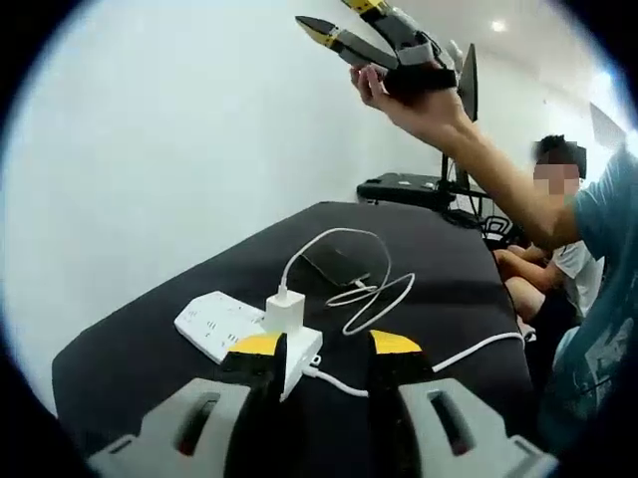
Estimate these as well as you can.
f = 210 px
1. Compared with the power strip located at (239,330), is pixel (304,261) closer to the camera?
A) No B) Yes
A
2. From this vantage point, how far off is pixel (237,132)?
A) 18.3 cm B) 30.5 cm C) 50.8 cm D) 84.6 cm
C
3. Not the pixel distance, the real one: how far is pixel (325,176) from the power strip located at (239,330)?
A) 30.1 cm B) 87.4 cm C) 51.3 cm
B
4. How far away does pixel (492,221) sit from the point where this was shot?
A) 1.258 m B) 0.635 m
A
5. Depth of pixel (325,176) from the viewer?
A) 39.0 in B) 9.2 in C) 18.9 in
A
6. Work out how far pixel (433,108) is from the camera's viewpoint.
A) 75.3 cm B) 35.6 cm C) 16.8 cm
C
